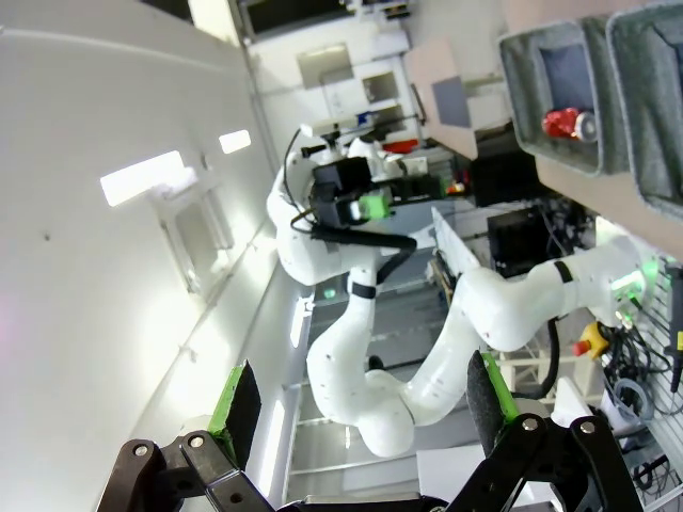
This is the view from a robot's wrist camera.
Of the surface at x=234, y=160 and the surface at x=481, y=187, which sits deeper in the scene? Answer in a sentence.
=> Given the surface at x=234, y=160 and the surface at x=481, y=187, the farther one from the lens is the surface at x=234, y=160.
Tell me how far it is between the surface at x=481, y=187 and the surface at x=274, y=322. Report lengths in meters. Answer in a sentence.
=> The surface at x=481, y=187 and the surface at x=274, y=322 sit about 2.83 m from each other.
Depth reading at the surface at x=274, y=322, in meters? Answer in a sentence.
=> From where the picture was taken, the surface at x=274, y=322 is about 3.99 m away.
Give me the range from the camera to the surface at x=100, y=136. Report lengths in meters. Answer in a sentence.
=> The distance from the camera to the surface at x=100, y=136 is 1.93 m.
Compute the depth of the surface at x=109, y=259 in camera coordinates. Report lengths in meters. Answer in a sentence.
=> The camera is separated from the surface at x=109, y=259 by 1.85 m.
